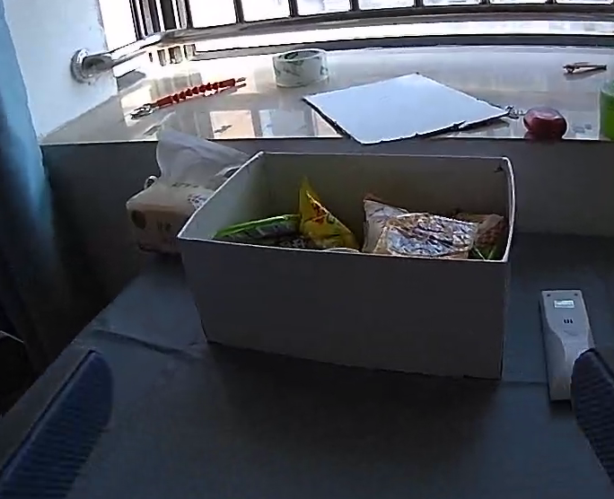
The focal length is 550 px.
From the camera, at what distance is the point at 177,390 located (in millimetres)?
489

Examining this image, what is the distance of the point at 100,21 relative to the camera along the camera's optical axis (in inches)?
40.24

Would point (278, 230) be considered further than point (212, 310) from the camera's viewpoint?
Yes

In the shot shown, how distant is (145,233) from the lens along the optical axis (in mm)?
702

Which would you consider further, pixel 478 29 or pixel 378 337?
pixel 478 29

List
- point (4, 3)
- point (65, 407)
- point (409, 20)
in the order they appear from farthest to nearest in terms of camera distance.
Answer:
1. point (409, 20)
2. point (4, 3)
3. point (65, 407)

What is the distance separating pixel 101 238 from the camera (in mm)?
889

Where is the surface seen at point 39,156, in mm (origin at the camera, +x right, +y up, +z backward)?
(-429, 139, -799)

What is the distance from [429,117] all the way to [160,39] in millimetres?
729

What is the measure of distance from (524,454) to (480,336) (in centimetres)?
10.2

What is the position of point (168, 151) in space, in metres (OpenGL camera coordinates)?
(-0.183, 0.127, -0.704)

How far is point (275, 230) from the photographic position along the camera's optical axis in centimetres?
56.9

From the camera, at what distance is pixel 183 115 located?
0.855 metres

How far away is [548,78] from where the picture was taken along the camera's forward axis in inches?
30.82

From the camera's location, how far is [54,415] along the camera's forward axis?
9.1 centimetres

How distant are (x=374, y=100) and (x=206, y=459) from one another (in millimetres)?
546

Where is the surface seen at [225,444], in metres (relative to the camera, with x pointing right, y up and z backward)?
(-0.066, -0.159, -0.426)

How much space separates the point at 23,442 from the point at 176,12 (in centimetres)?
132.2

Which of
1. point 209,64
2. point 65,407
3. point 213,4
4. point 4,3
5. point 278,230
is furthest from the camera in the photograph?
point 209,64

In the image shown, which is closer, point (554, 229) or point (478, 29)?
point (554, 229)

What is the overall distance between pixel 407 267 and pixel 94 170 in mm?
594

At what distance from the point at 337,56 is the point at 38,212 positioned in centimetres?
67.7

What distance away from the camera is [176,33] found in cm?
114.1
